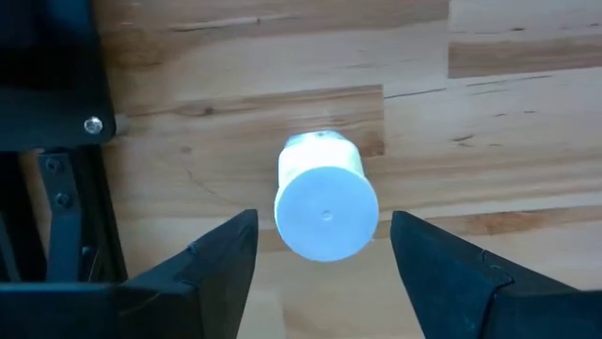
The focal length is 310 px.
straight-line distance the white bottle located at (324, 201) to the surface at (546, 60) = 17.6 centimetres
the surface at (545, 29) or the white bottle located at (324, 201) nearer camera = the white bottle located at (324, 201)
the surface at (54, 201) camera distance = 17.8 centimetres
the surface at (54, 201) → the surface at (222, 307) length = 16.9 centimetres
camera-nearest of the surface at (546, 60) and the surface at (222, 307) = the surface at (222, 307)
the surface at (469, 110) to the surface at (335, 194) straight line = 12.9 centimetres
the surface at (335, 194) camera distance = 11.8 centimetres
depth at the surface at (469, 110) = 19.3 centimetres
